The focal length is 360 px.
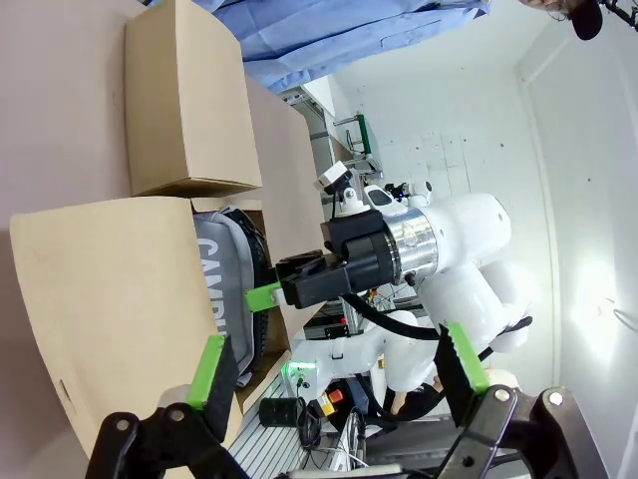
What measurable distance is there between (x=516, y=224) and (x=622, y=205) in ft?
4.579

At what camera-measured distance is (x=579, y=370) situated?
8.569 ft

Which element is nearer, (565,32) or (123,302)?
(123,302)

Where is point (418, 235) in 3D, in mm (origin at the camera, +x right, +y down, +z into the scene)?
(114, -11, 406)

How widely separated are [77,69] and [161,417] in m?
0.378

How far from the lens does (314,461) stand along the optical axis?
1.059 meters

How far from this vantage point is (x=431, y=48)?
111.24 inches

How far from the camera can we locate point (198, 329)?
330 mm

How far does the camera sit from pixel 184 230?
337 millimetres

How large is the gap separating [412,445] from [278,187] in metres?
3.614

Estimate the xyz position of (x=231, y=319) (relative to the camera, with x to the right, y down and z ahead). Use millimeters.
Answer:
(-103, 89, 415)

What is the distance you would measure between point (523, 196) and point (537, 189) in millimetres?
166

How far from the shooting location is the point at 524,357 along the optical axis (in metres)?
3.273

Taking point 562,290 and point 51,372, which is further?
point 562,290

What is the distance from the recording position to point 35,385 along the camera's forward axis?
218mm

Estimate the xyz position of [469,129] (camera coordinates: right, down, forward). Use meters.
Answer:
(1.497, -1.152, 3.274)

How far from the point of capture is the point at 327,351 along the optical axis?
1032 millimetres

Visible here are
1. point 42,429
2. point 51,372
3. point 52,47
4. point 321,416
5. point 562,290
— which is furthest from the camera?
point 562,290

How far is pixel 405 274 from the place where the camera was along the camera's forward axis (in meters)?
0.413

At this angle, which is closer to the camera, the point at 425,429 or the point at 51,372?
the point at 51,372

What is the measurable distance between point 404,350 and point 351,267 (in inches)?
24.51

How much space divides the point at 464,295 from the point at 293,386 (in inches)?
28.03

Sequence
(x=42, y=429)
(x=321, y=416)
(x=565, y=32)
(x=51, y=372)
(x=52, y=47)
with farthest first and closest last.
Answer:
(x=565, y=32) → (x=321, y=416) → (x=52, y=47) → (x=42, y=429) → (x=51, y=372)
